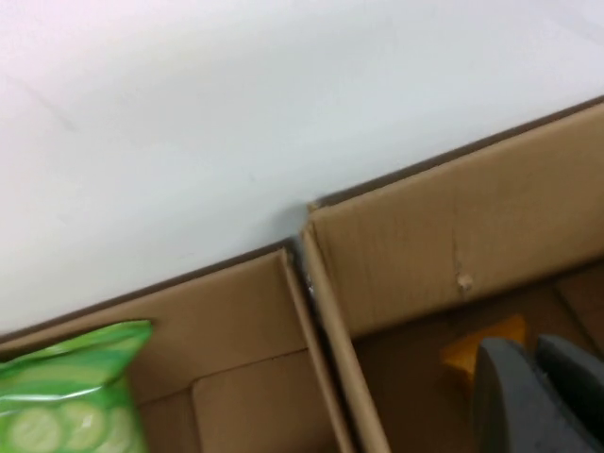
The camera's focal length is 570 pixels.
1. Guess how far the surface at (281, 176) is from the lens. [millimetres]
301 millimeters
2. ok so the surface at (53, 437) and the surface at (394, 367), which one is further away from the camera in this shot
the surface at (394, 367)
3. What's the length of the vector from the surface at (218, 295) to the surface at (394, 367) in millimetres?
159 millimeters
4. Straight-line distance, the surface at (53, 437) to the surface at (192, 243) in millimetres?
135 millimeters
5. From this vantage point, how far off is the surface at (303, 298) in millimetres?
329 millimeters
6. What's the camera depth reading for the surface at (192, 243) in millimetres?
333 millimeters
